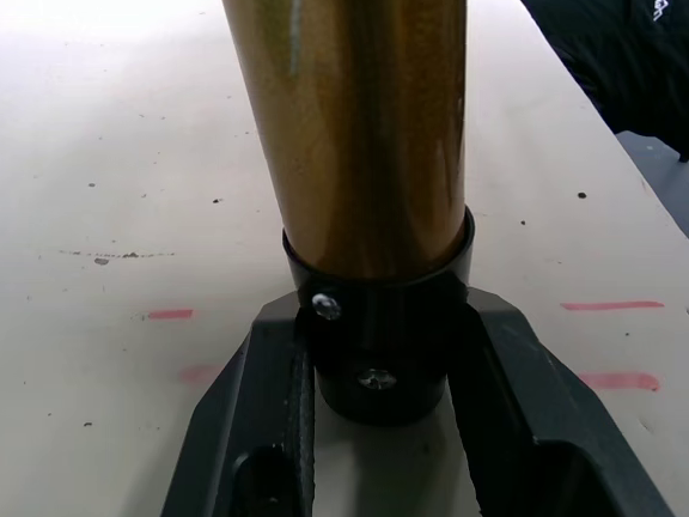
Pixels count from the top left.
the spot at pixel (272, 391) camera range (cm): 6.3
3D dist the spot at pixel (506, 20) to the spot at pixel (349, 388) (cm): 22.6
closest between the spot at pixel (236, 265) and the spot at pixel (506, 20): spot at pixel (236, 265)
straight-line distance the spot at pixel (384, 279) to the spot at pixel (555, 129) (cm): 13.3
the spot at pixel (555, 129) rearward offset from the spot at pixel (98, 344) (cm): 6.2
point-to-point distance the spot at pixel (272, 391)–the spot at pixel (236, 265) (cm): 6.5
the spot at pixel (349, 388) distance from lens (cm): 8.5
